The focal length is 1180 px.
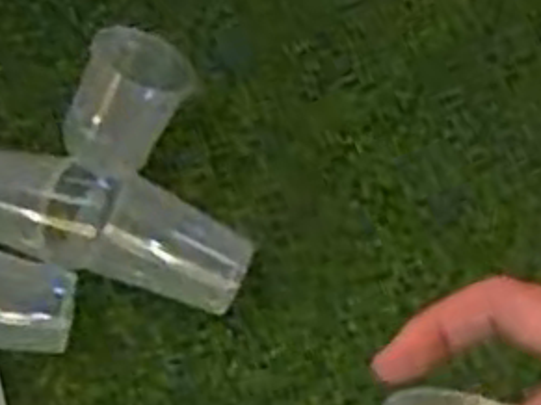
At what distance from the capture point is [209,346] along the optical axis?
2.725ft

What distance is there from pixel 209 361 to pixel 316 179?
16.7 cm

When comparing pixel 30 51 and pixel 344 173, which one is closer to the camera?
pixel 344 173

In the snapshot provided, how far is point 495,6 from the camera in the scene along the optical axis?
98.8 cm

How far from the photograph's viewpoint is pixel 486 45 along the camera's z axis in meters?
0.959

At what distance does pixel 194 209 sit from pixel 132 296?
0.081 m

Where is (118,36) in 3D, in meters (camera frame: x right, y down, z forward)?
(-0.119, -0.130, 0.911)

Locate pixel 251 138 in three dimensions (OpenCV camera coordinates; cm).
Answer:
(-1.4, -5.0, 90.8)

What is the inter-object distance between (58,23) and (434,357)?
2.355 feet

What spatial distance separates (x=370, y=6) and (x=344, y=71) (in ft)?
0.256

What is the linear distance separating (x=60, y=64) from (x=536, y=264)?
1.439 feet

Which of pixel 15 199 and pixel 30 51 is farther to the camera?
pixel 30 51

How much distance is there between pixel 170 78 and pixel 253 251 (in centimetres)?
15.9

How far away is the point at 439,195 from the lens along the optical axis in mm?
894

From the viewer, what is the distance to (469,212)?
0.887m

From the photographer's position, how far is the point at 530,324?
37.6 cm

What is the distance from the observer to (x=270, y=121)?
918 millimetres

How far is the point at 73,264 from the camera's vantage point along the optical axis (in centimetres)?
83.2

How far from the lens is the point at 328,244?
874mm

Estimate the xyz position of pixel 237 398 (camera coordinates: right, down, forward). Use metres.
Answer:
(-0.023, 0.134, 0.811)
